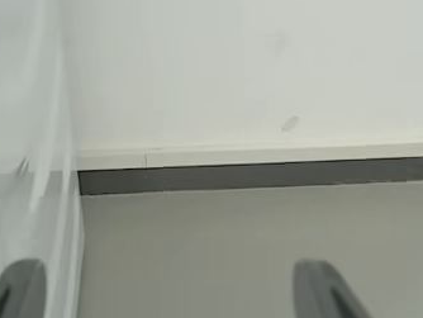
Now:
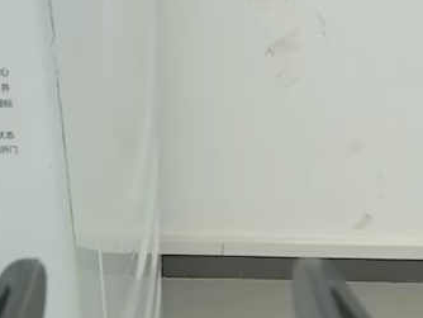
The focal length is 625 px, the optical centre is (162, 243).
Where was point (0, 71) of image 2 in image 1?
out of view
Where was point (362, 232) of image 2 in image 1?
[289, 134]
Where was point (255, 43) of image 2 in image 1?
out of view
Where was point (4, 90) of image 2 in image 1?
out of view
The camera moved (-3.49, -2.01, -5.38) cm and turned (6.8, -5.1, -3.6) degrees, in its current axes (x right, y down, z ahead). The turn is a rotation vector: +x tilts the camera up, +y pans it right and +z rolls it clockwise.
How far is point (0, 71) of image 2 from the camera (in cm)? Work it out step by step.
Same point in image 1: out of view, so can't triangulate
Estimated depth ≈ 25.7 cm
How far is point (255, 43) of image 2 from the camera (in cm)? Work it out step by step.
Same point in image 1: out of view, so can't triangulate
Estimated depth ≈ 84.8 cm
